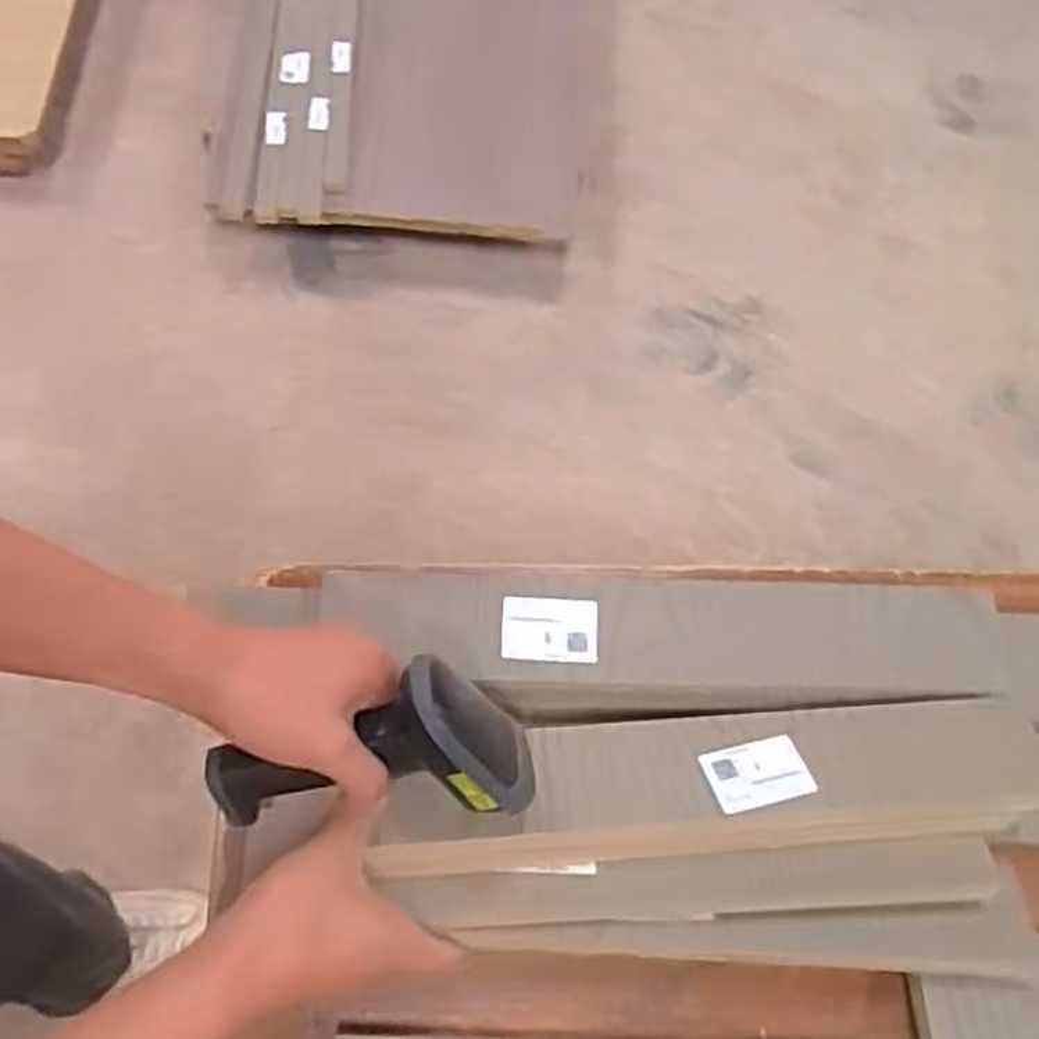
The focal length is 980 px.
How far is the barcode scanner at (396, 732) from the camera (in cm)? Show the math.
Opposite edges: (204, 763), (529, 745)
Physical span ≈ 17.2 cm
Span in pixels = √((529 - 204)² + (763 - 745)²) = 325 px
Distance = focal length · physical span / span in pixels = 980 · 17.2 / 325 = 51.9 cm
